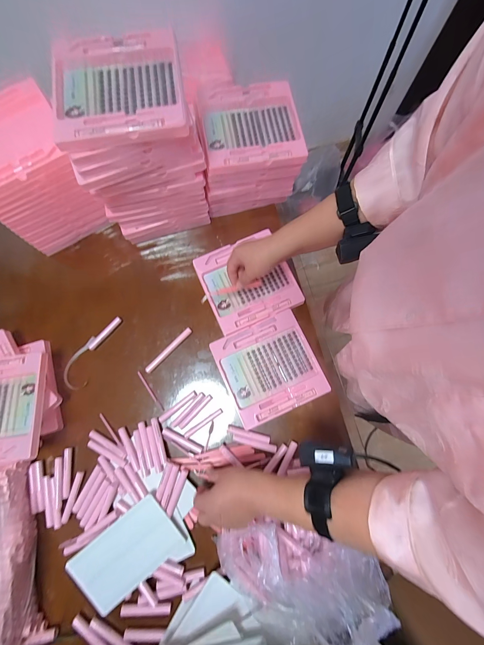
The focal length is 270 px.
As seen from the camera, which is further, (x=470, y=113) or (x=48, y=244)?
(x=48, y=244)

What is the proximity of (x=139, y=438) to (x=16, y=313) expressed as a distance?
1.371 feet

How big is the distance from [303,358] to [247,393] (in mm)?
139

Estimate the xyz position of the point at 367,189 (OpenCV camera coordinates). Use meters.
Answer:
(0.173, -0.183, 0.371)

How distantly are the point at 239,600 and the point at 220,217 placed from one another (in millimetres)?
761

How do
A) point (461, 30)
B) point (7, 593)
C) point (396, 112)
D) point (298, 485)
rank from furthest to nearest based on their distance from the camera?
point (396, 112) → point (461, 30) → point (7, 593) → point (298, 485)

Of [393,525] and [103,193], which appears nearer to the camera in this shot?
[393,525]

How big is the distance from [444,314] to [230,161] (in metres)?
0.45

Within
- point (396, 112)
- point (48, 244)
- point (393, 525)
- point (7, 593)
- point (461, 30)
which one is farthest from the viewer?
point (396, 112)

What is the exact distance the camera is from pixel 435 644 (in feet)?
1.06

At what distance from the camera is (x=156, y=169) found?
462mm

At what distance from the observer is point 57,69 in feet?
1.37

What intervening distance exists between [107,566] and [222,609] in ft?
0.69

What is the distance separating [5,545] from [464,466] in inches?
27.36

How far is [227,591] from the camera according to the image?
472mm

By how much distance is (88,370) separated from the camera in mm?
570

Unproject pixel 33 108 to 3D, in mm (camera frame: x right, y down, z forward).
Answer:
(-382, -393, 492)

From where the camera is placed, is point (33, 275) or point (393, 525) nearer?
point (393, 525)

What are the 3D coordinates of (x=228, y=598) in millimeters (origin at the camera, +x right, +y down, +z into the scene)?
(-23, 479, 467)

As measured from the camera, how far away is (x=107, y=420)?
1.797ft

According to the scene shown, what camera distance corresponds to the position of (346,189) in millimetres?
393

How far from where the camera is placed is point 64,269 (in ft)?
2.14

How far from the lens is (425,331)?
26.8 centimetres
